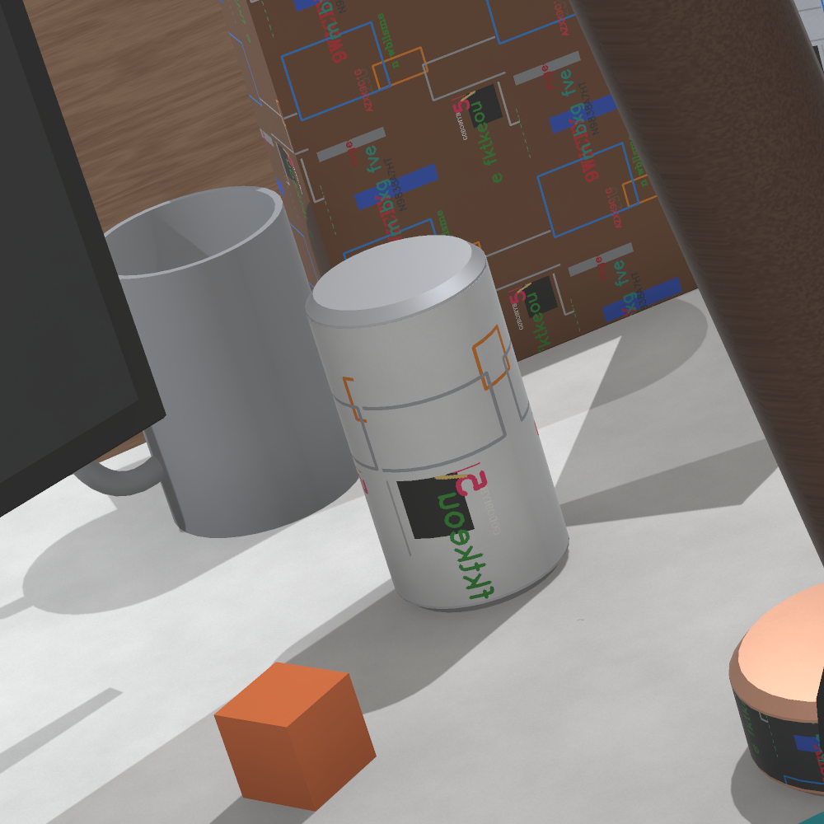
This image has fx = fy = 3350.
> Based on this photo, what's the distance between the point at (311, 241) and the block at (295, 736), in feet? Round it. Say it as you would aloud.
One foot
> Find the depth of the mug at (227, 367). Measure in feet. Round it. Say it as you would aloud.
Four feet
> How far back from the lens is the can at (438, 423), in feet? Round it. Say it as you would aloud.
Four feet
